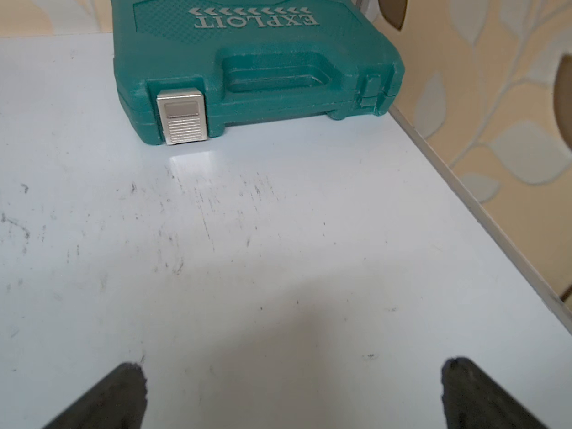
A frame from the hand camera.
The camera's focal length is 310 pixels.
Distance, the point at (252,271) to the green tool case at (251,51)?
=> ~17.7 cm
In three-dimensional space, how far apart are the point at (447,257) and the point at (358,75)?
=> ~16.2 cm
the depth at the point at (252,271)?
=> ~20.5 cm
